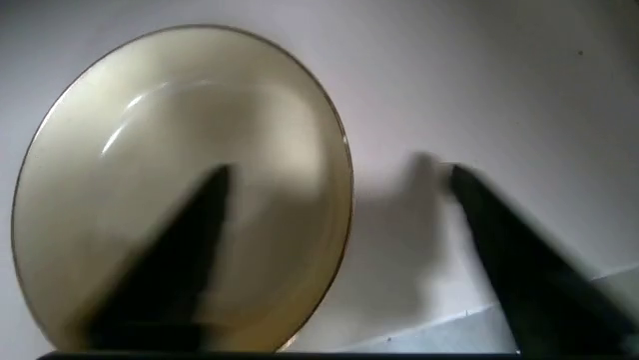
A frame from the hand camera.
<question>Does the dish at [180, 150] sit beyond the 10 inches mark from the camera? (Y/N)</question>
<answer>N.</answer>
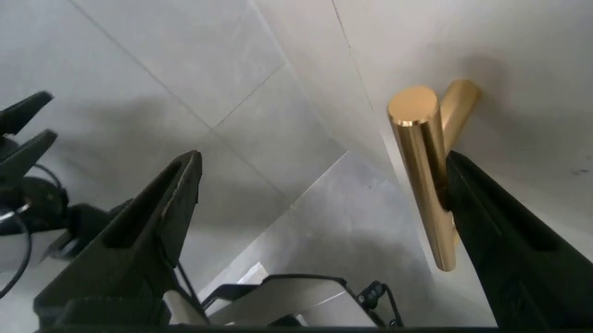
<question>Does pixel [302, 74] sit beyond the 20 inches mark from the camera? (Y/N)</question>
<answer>Y.</answer>
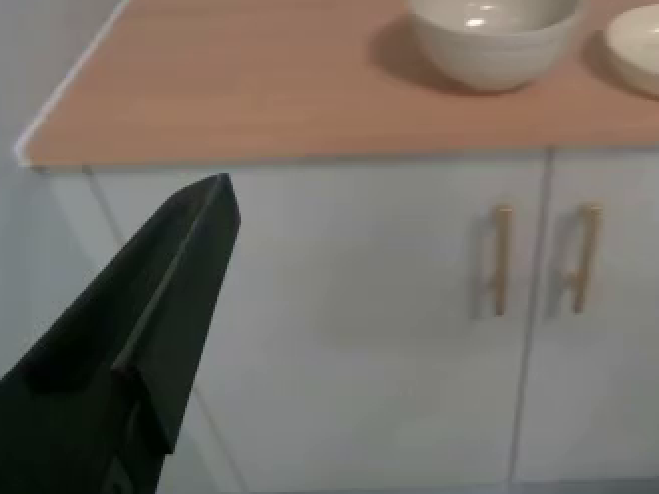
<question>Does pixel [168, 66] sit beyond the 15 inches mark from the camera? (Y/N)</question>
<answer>Y.</answer>
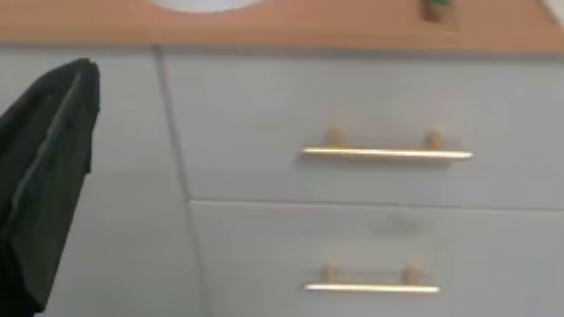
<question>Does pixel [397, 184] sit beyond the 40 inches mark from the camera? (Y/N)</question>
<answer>N.</answer>
